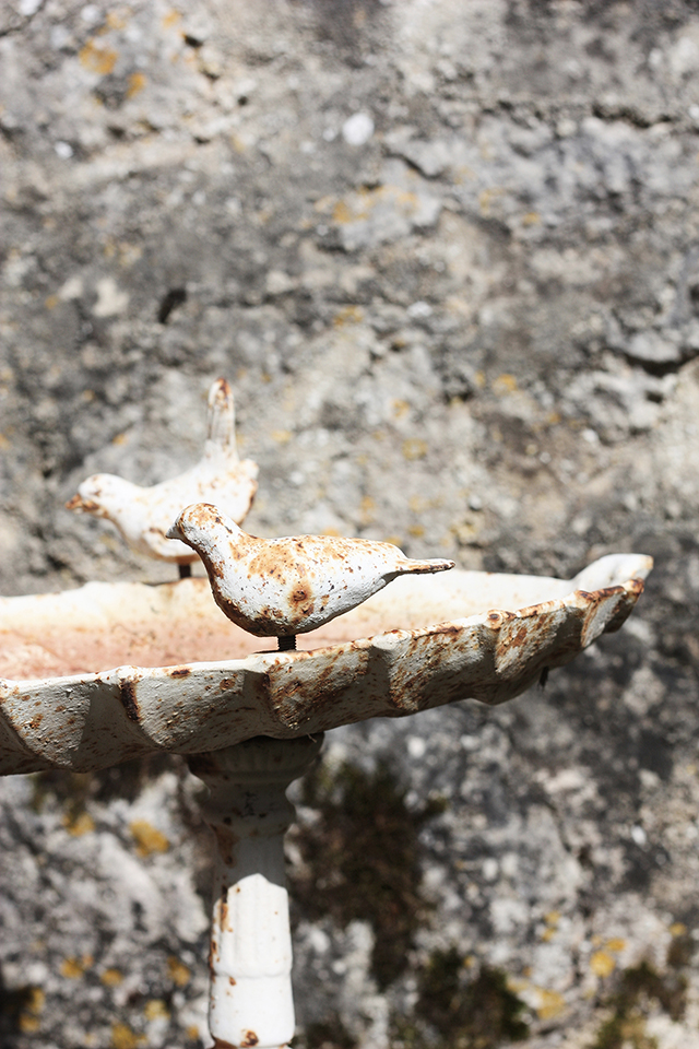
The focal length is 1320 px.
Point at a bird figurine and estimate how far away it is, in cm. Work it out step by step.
Location: (287, 573)
Edges: (167, 533), (453, 566)
Apparent size = √((453 − 167)² + (566 − 533)²) = 288 px
True size ≈ 13.5 cm
Distance from the camera = focal length × true size ÷ apparent size = 1320 × 13.5 ÷ 288 = 61.9 cm
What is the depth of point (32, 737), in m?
0.61
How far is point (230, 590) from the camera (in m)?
0.62
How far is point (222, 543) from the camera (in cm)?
62.5
